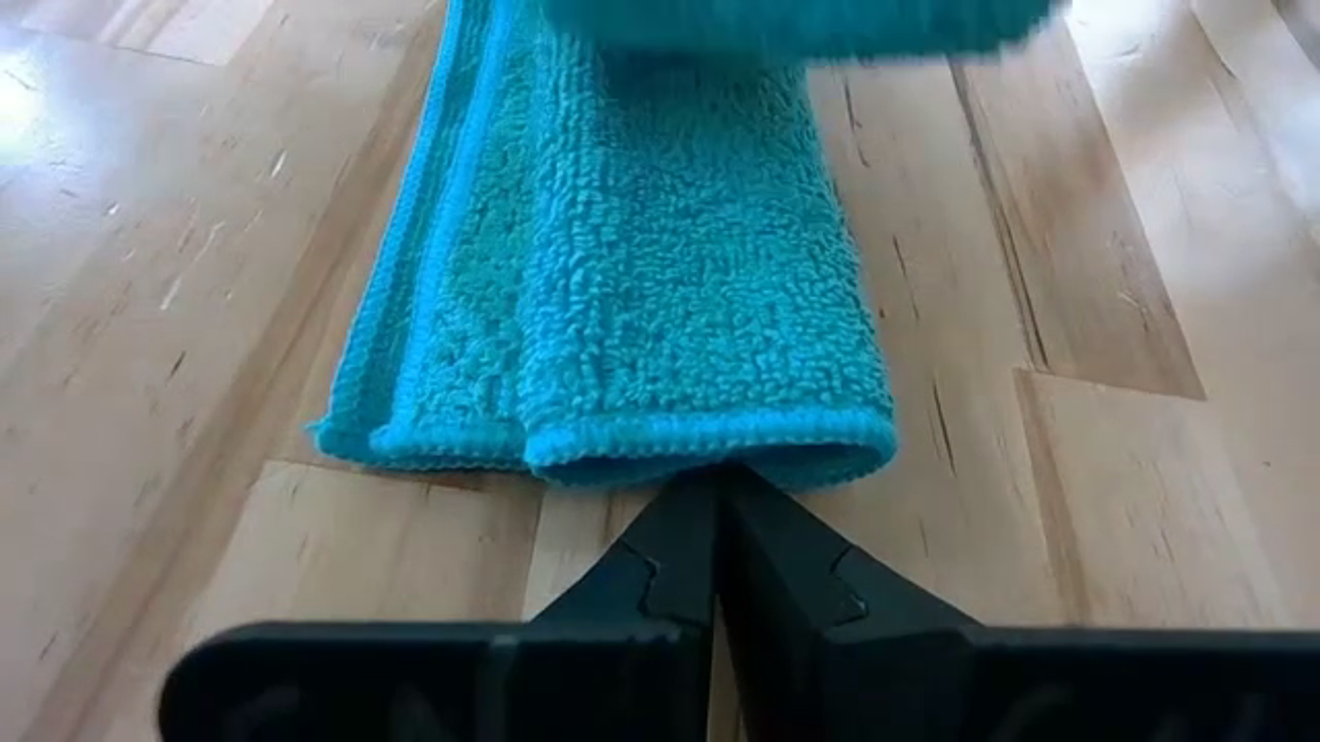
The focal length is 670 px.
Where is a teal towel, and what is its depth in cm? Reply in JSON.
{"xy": [611, 336], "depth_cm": 9.6}
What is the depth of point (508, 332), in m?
0.107
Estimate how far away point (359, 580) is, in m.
0.099
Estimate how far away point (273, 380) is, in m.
0.114
